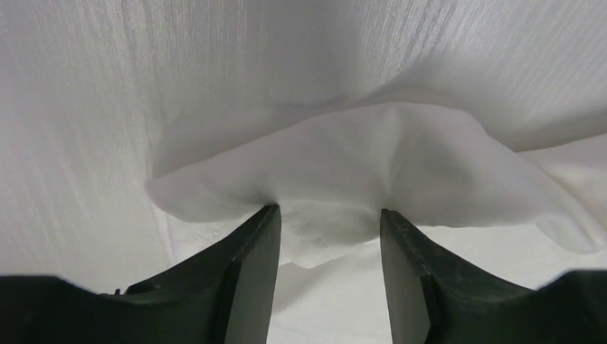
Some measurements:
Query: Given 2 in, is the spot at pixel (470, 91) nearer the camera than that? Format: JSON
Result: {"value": false}
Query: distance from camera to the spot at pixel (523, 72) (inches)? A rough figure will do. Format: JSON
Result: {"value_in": 5}
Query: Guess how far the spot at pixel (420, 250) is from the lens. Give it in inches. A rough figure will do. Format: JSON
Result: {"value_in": 4}
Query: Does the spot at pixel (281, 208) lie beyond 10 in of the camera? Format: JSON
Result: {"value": false}
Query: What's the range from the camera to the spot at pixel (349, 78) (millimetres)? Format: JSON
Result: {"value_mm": 118}
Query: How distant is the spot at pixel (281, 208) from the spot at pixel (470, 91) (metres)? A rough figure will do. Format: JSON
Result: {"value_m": 0.08}
